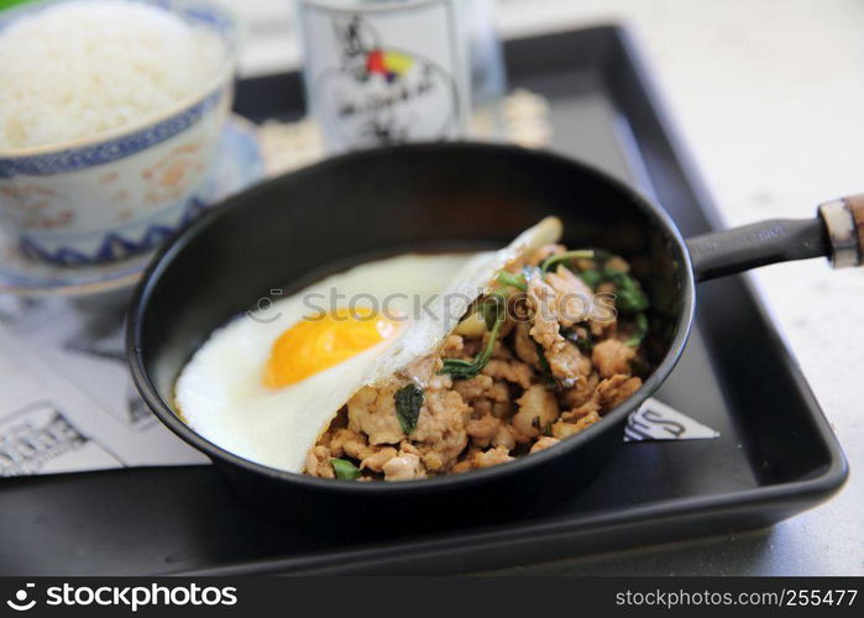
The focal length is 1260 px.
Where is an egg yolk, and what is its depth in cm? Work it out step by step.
Location: (324, 344)
Endpoints: (265, 370), (386, 318)
Span in the image = sqrt((386 - 265)**2 + (370 - 318)**2) = 132 px
True span ~ 4.0 cm
Distance from the camera = focal length * true span / span in the image = 1260 * 4.0 / 132 = 38.2 cm
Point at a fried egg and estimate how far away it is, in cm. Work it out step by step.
Location: (328, 347)
Endpoints: (190, 425), (558, 221)
Span in the image = sqrt((558 - 190)**2 + (425 - 221)**2) = 421 px
True span ~ 12.8 cm
Distance from the camera = focal length * true span / span in the image = 1260 * 12.8 / 421 = 38.3 cm
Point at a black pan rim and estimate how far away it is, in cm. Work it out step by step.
Location: (428, 482)
Endpoints: (126, 349), (695, 299)
Span in the image = sqrt((695 - 126)**2 + (349 - 299)**2) = 571 px
True span ~ 15.4 cm
Distance from the camera = focal length * true span / span in the image = 1260 * 15.4 / 571 = 34.0 cm
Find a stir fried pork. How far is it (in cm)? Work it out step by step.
Location: (501, 376)
Endpoints: (313, 475), (644, 294)
Span in the image = sqrt((644 - 313)**2 + (475 - 294)**2) = 377 px
True span ~ 10.8 cm
Distance from the camera = focal length * true span / span in the image = 1260 * 10.8 / 377 = 36.1 cm
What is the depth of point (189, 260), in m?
0.410
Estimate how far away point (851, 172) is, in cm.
49.2
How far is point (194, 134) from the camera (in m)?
0.437
